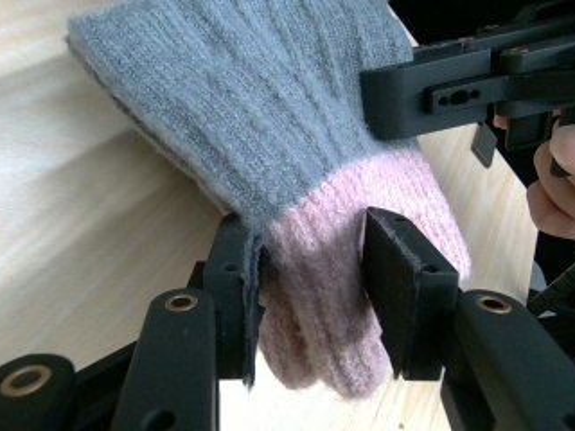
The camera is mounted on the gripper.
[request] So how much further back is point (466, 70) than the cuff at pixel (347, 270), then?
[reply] 3.8 centimeters
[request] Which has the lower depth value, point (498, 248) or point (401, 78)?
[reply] point (401, 78)
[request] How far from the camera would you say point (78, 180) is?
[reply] 12.8 centimeters
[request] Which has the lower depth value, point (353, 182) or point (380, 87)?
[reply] point (353, 182)
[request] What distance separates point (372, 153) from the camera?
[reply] 13.4 centimeters
